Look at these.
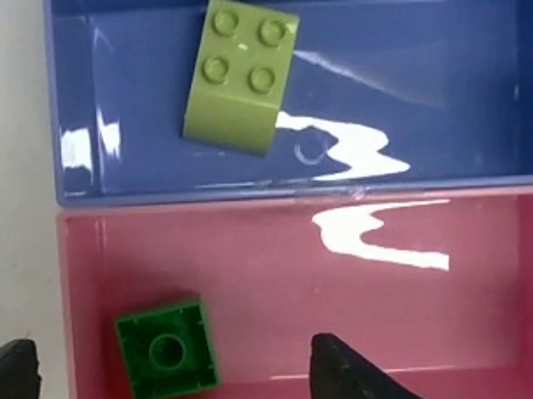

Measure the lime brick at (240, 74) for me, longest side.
4.8 centimetres
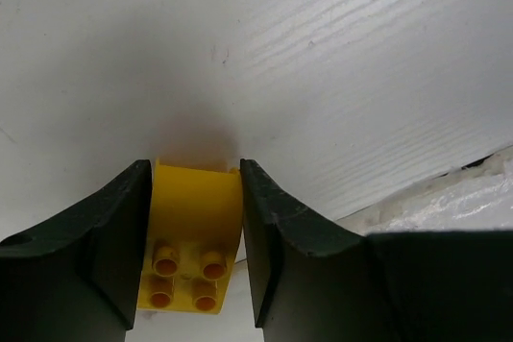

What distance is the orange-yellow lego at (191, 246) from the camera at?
12.8 centimetres
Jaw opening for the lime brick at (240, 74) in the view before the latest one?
3.1 centimetres
